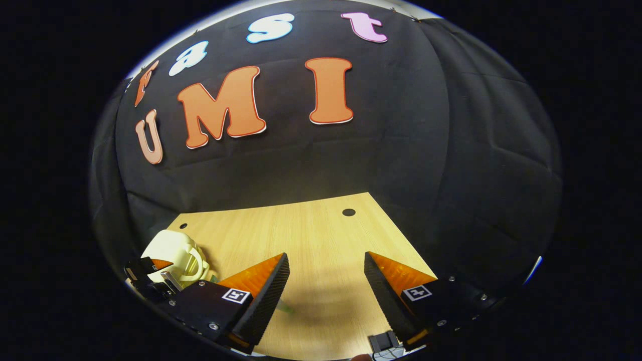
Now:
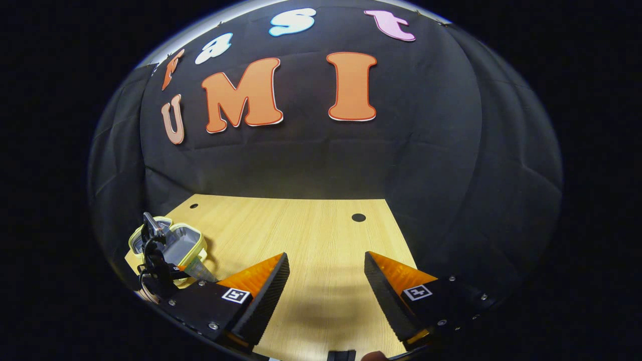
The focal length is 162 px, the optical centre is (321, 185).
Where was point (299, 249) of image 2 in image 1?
[304, 250]
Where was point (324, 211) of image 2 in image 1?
[315, 211]
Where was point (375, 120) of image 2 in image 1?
[353, 121]
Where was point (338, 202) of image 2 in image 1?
[326, 201]
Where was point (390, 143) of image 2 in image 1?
[368, 141]
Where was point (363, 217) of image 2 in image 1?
[353, 212]
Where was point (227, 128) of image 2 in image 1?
[209, 141]
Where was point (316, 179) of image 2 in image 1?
[303, 182]
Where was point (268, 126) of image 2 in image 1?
[252, 136]
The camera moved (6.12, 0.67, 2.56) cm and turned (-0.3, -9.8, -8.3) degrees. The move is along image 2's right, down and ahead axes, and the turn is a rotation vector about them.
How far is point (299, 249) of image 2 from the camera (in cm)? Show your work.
Same point in image 1: (304, 250)
Lens distortion: too large to triangulate
Depth ≈ 44.4 cm
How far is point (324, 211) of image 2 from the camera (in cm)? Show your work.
Same point in image 1: (315, 211)
Lens distortion: small
Corrected for the turn = (315, 211) rotated by (0.3, 9.8, 8.3) degrees = (339, 211)
Disparity in x = 339 - 324 = 15 px
Pixels from centre = 339 - 321 = 18 px
Depth = (focal length * move right - pixels from centre * move ahead) / disparity = (162 * 6.12 - 18 * 2.56) / 15 = (991.44 - 46.08) / 15 = 945.36 / 15 = 63.0 cm
